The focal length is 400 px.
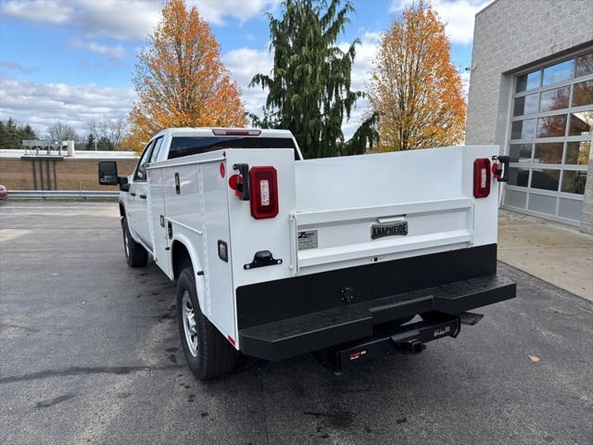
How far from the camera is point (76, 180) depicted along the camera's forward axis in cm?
3038

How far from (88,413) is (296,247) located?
6.35ft

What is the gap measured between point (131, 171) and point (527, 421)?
3117 cm

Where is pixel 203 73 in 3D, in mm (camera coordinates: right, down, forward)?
(-3897, -6223, 16828)

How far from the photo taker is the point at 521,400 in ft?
9.63

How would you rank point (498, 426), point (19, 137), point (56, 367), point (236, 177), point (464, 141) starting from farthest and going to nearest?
point (19, 137) → point (464, 141) → point (56, 367) → point (498, 426) → point (236, 177)

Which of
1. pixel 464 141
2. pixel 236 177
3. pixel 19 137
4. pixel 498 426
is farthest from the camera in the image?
pixel 19 137

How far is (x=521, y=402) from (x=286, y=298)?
6.40 ft

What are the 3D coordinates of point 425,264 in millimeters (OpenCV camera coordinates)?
(942, 307, 2930)

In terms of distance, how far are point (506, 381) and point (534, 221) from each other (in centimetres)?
908

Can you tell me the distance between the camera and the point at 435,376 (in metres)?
3.28

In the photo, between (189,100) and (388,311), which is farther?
(189,100)

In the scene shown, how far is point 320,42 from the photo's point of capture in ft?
40.7

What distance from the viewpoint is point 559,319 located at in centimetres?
446

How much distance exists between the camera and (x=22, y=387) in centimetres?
316

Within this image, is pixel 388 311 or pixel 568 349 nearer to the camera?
pixel 388 311

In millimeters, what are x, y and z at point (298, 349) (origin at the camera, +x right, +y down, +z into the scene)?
(13, 709, 2254)

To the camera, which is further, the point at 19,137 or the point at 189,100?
the point at 19,137

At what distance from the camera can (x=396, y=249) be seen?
2.77 metres

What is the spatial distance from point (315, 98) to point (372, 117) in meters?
1.85

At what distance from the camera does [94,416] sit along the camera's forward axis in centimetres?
279

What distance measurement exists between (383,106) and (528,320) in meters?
12.0

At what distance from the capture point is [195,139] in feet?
15.3
